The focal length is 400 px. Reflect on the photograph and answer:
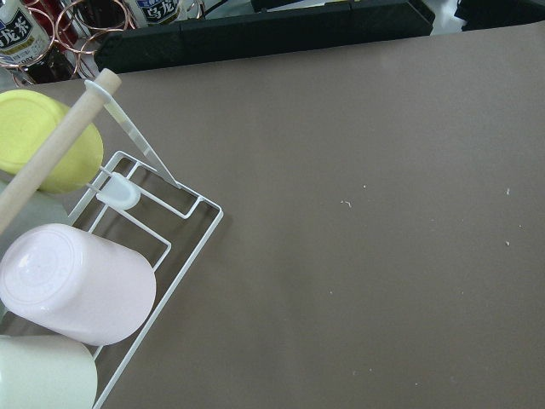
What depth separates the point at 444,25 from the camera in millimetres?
596

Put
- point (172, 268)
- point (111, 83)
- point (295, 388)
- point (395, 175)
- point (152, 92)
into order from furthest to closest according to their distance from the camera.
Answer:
point (152, 92)
point (395, 175)
point (172, 268)
point (295, 388)
point (111, 83)

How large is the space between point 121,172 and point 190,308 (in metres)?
0.163

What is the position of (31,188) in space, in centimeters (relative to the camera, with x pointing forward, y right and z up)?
(23.5, -14.3, 1.1)

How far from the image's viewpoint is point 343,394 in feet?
1.154

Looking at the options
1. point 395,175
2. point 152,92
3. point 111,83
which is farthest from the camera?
point 152,92

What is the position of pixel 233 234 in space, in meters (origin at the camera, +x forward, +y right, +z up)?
(0.399, -0.039, -0.028)

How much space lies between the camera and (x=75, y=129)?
245 mm

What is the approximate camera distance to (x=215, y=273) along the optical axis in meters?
0.388

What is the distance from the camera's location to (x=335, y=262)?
38.9cm

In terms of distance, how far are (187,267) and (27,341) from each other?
15.6 cm

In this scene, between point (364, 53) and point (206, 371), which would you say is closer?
point (206, 371)

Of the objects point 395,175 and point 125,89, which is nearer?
point 395,175

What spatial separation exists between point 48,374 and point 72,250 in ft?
0.267

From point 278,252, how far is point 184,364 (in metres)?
0.135

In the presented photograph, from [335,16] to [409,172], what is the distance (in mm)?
188

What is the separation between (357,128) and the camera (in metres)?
0.434

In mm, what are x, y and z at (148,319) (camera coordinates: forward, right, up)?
(373, -117, -106)

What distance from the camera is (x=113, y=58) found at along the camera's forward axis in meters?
0.447

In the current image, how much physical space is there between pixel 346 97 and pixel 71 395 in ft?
1.237

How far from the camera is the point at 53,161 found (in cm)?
23.9

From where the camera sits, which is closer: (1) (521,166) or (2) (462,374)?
(2) (462,374)

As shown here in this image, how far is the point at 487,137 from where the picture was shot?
1.401 feet
